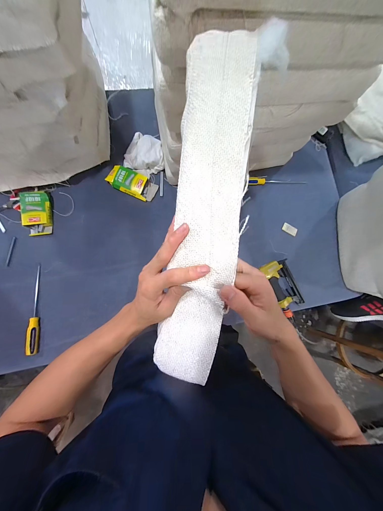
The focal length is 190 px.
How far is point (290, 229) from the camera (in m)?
0.777
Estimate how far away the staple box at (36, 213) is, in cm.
64.6
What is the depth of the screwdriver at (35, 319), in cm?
62.3
